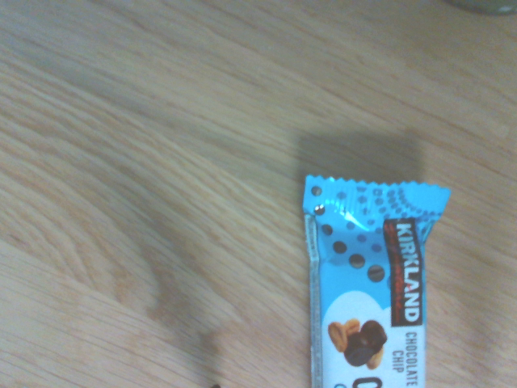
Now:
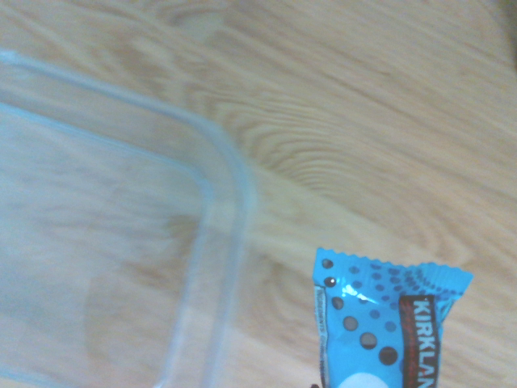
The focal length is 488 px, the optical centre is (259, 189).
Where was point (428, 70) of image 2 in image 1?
out of view
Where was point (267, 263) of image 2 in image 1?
out of view
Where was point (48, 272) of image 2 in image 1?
out of view
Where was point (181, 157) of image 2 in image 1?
out of view
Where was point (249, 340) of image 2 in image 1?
out of view
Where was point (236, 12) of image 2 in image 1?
out of view
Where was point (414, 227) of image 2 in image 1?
[119, 257]
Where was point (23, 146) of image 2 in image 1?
out of view
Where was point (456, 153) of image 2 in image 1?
[213, 104]
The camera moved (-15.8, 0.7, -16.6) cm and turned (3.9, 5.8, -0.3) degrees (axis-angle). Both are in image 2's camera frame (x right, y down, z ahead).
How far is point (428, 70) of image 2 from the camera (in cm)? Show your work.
Same point in image 1: out of view, so can't triangulate
Depth by eye: about 32.0 cm
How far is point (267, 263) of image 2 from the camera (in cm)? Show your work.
Same point in image 1: out of view, so can't triangulate
Depth by eye: about 29.8 cm
